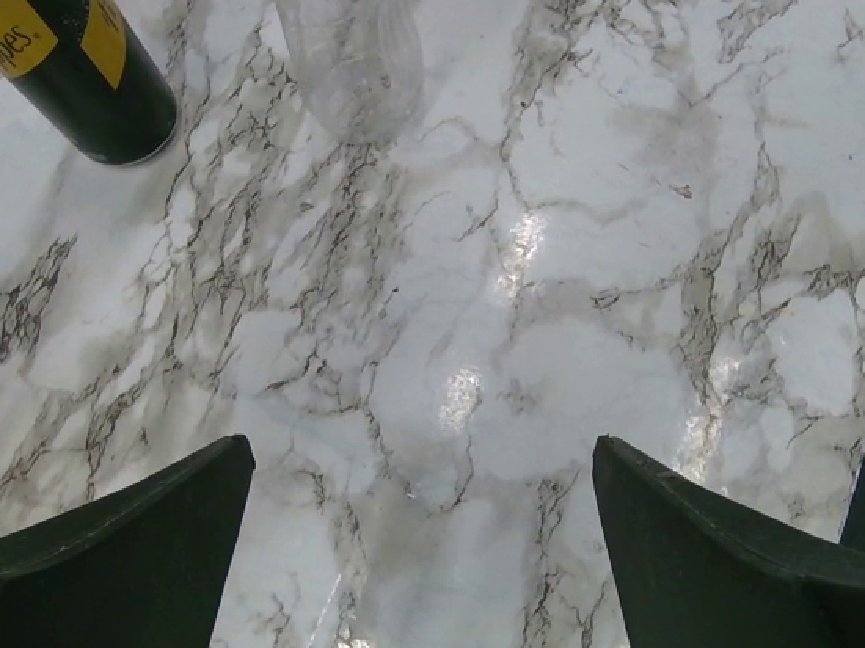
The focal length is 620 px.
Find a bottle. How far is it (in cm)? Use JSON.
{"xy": [352, 38], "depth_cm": 33.1}
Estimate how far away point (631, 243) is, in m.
0.286
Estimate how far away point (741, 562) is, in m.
0.077
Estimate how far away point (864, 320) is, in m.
0.270
